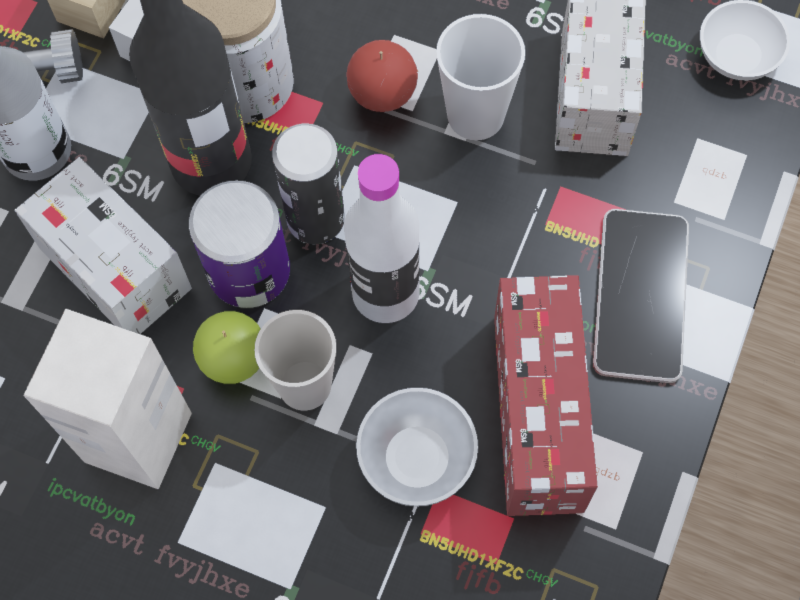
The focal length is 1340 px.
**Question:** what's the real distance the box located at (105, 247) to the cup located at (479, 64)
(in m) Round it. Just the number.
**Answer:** 0.4

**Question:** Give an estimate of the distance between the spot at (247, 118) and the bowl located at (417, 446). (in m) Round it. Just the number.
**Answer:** 0.3

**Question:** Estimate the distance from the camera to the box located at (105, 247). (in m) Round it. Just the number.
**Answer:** 1.1

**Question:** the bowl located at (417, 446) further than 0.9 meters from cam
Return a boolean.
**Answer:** true

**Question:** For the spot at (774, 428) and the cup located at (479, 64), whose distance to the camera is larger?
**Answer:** spot at (774, 428)

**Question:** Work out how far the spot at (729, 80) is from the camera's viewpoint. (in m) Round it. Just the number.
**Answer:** 1.3

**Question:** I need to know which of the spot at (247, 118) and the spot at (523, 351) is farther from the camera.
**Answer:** spot at (247, 118)

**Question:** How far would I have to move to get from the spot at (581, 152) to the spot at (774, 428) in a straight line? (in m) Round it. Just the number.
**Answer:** 0.9

